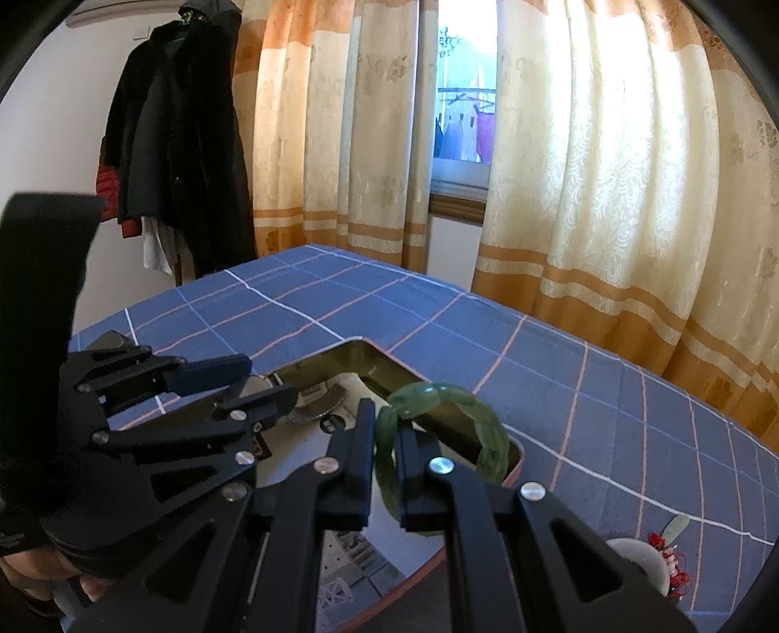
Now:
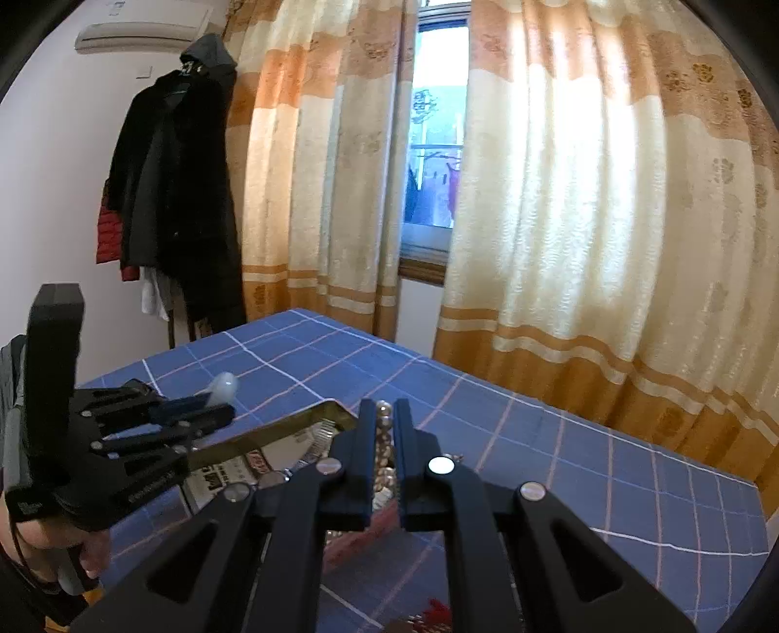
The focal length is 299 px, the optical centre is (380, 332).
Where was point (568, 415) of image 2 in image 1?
[646, 371]
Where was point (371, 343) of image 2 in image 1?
[406, 276]
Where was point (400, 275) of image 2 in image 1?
[431, 213]
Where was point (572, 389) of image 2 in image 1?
[623, 347]
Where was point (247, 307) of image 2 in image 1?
[258, 255]
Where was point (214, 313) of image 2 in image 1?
[223, 264]
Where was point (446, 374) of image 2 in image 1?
[505, 314]
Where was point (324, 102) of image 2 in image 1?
[340, 36]
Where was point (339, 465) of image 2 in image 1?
on the gripper
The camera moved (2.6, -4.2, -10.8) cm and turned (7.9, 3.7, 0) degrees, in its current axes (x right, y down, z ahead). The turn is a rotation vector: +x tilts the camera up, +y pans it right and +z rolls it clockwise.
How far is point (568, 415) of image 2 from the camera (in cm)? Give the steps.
In image 1: (646, 371)
Lens distortion: too large to triangulate
Depth ≈ 37.7 cm
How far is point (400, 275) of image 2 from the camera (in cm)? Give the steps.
In image 1: (431, 213)
Lens distortion: too large to triangulate
Depth ≈ 94.6 cm
